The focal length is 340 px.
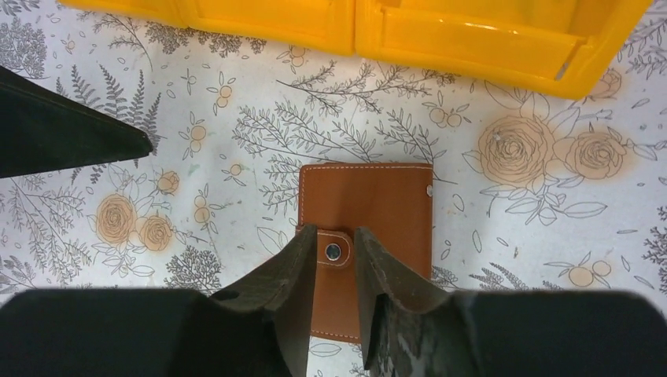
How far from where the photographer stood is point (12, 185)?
11.68 inches

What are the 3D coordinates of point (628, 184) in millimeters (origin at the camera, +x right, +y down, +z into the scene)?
(155, -4, 179)

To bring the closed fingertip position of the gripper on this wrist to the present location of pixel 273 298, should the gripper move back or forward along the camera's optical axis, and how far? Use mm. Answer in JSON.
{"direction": "back", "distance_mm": 78}

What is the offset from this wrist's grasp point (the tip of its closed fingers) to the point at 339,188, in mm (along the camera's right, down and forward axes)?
(2, -20, 52)

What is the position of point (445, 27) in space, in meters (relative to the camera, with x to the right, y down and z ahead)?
(0.054, -0.081, 0.167)

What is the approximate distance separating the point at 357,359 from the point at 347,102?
16.3cm

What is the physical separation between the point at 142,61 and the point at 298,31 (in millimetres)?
150

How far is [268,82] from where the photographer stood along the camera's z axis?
0.238 meters

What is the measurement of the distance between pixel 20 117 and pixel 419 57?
0.181m

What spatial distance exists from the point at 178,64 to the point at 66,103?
13.5 cm

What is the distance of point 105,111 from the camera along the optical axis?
274mm

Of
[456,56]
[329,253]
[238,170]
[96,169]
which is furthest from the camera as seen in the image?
[96,169]

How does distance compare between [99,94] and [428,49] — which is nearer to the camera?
[428,49]

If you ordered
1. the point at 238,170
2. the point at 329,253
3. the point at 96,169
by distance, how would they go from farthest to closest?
the point at 96,169 > the point at 238,170 > the point at 329,253

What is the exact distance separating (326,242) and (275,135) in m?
0.086

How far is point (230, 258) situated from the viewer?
0.778 ft

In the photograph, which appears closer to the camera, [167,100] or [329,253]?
[329,253]

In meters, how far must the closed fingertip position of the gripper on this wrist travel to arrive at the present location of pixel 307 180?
0.066

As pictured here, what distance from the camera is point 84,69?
28.4cm

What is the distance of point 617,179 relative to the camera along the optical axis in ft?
0.592

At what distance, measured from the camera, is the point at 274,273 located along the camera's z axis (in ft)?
0.295

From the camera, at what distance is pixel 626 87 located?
0.182m

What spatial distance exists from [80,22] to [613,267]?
16.74 inches

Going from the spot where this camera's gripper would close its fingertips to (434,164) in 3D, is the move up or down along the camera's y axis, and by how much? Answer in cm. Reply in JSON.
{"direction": "up", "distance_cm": 3.5}

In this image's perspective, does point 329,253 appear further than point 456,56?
Yes

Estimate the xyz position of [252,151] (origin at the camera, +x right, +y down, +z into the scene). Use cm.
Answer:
(-5.9, -2.8, 23.8)

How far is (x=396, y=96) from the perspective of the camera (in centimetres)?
21.4
